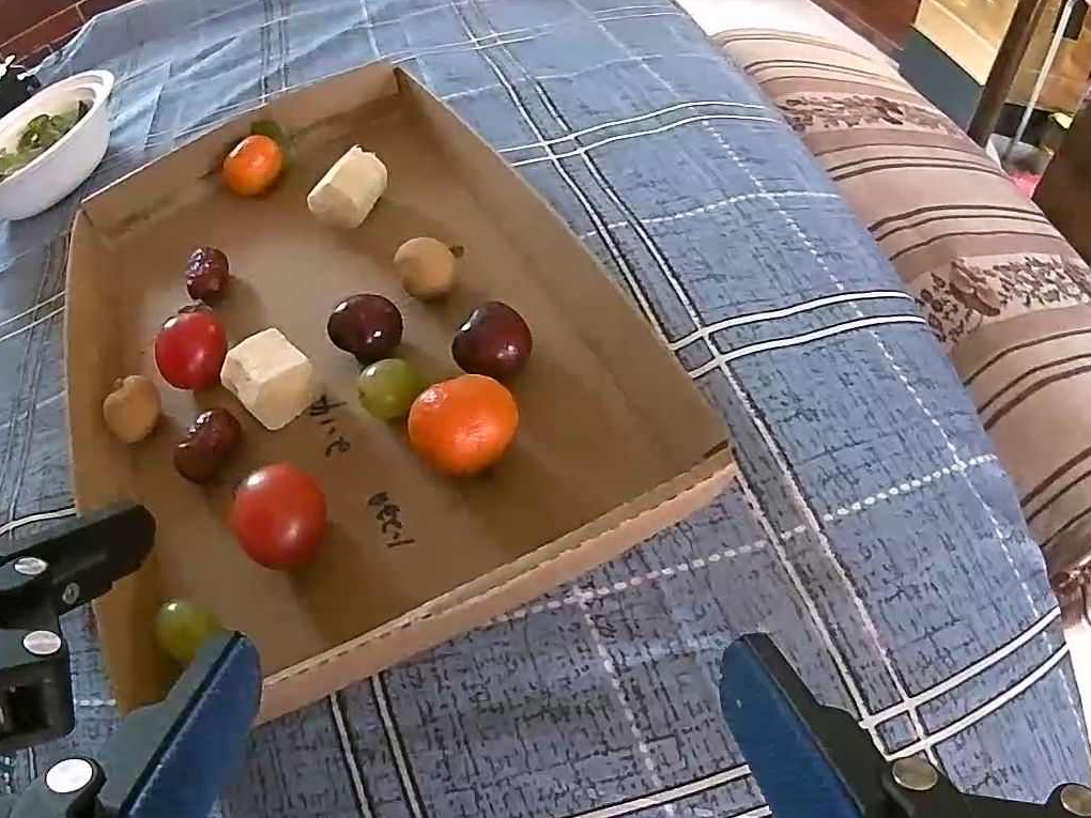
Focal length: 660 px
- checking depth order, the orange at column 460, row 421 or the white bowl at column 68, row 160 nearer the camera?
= orange
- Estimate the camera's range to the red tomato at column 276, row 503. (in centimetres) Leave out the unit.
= 20.8
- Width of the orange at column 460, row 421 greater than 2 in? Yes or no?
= no
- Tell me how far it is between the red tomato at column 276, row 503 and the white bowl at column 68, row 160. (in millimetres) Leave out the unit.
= 344
